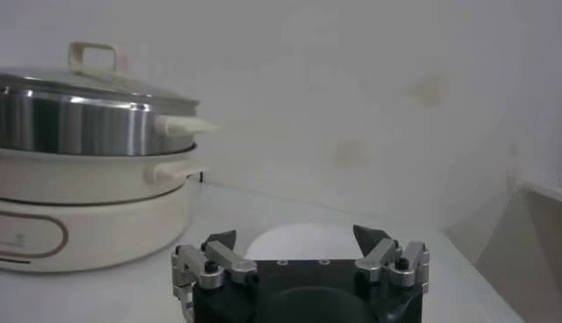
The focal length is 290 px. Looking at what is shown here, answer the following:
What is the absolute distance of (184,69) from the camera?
75.5 cm

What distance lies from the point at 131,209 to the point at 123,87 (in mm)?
148

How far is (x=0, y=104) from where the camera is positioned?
0.908 feet

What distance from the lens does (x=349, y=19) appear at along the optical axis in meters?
0.63

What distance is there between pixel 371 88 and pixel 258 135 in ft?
0.94

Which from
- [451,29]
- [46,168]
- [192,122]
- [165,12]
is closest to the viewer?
[46,168]

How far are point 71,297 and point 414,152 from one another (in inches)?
25.74

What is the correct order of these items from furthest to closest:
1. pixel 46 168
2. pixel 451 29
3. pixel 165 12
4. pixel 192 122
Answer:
pixel 165 12 > pixel 451 29 > pixel 192 122 > pixel 46 168

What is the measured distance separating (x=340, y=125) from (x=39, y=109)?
1.786ft

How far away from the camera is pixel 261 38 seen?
682 millimetres

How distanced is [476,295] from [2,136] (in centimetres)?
62.3

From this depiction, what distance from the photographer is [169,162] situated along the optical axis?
37.3cm

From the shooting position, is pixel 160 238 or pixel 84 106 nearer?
pixel 84 106

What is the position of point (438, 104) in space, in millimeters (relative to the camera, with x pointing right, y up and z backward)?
(339, 135, -628)

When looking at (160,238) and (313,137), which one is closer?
(160,238)

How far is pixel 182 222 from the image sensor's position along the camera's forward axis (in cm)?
45.0

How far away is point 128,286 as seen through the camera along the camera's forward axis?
34.1cm

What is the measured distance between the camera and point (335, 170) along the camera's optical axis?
2.287 feet

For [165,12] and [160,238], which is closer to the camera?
[160,238]

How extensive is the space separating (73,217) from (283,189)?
47.4 centimetres

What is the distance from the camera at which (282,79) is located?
27.06 inches

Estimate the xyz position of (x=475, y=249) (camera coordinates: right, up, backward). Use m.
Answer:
(0.450, -0.194, -0.671)

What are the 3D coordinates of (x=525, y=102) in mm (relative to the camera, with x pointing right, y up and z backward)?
(505, 135, -597)
